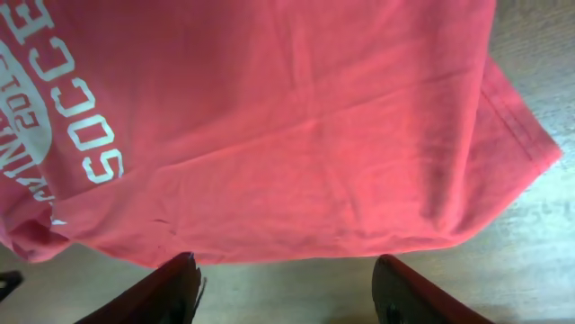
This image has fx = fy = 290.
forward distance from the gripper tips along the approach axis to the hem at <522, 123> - 0.109 metres
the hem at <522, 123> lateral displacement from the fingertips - right by 0.153 metres
